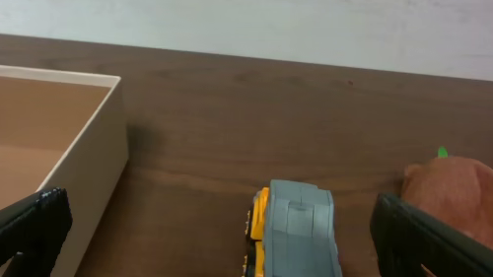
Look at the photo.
> How much more forward travel do the fingers need to be level with the brown plush? No need to be exact. Reply in plain English.
0.11 metres along the approach axis.
> Give the lateral move that would center the gripper on the brown plush. No need to be exact. Reply in plain English.
I'd say 0.17 metres right.
